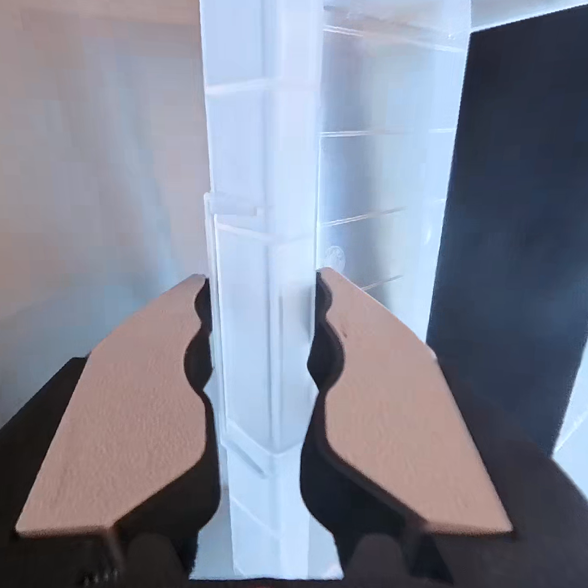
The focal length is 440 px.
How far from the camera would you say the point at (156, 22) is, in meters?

About 0.146 meters.

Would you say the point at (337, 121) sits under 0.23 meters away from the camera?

Yes.

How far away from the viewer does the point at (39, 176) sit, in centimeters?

About 12.8 centimeters.

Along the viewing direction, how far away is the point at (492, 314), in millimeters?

About 232 millimeters.

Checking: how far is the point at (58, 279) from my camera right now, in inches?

About 5.3 inches.

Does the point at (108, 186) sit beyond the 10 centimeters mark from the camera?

Yes.

